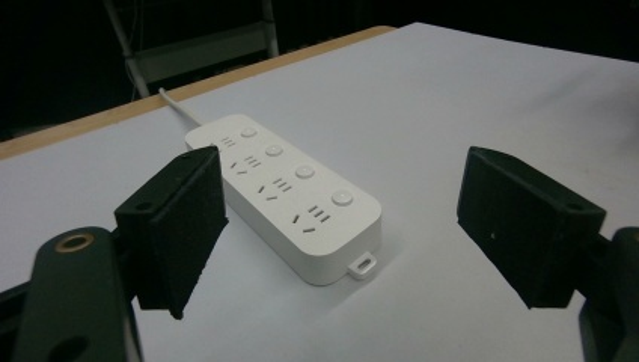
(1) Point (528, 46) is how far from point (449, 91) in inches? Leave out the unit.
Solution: 9.7
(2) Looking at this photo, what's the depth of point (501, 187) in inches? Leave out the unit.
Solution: 3.4
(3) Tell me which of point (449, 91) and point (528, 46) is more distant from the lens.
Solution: point (528, 46)
